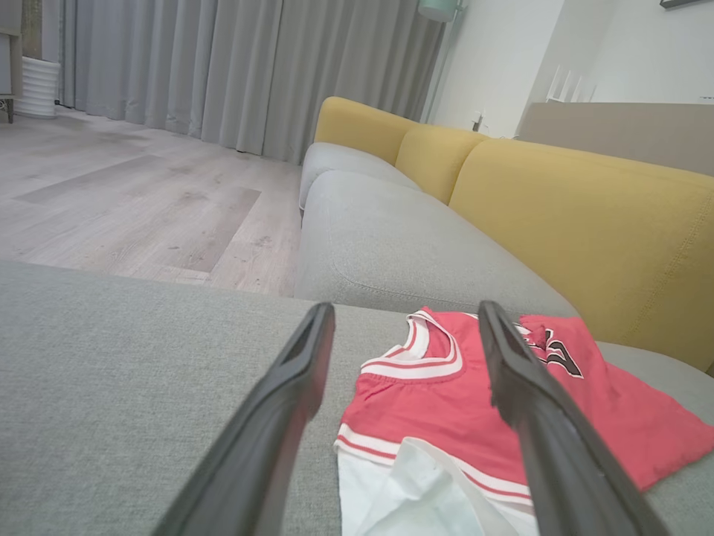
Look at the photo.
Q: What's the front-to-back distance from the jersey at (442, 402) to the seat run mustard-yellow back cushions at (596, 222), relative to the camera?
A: Roughly 1.7 feet.
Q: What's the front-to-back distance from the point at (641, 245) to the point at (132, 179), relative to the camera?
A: Roughly 4.0 feet.
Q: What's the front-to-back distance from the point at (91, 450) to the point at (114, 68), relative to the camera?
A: Roughly 9.6 feet.
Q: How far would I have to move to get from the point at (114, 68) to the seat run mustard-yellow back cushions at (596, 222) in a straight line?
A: roughly 12.2 feet
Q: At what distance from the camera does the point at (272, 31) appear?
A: 10.2 feet.
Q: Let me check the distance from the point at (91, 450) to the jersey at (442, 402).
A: roughly 0.7 feet
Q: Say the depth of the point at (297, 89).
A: It's about 10.9 feet away.
